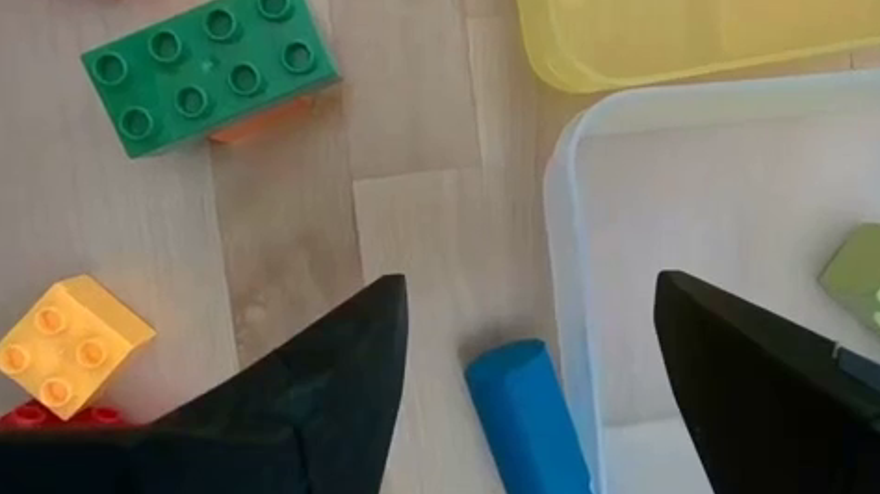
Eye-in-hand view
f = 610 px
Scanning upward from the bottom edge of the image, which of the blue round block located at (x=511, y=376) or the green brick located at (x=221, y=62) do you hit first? the blue round block
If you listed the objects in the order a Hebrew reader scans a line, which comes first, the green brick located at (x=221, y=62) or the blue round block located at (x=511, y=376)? the blue round block
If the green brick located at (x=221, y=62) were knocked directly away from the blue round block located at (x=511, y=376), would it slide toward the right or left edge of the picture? left
